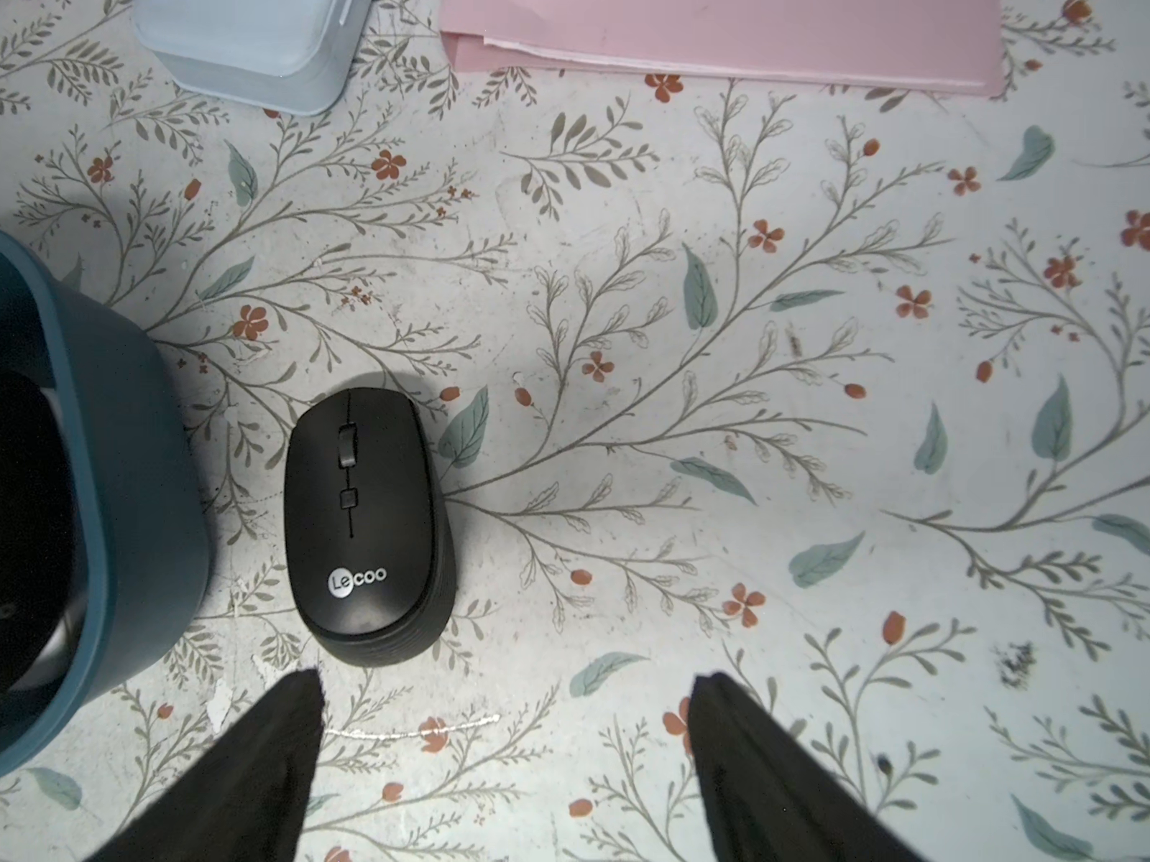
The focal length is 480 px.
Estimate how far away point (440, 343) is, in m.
0.210
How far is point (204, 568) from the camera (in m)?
0.194
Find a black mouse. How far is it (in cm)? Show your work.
Position in the image: (366, 525)
Endpoints: (284, 538), (446, 516)
Apparent size = √((446 - 284)² + (538 - 516)²) = 163 px
True size ≈ 6.0 cm
Distance = focal length · true size / apparent size = 480 · 6.0 / 163 = 17.7 cm
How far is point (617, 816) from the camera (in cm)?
18.2
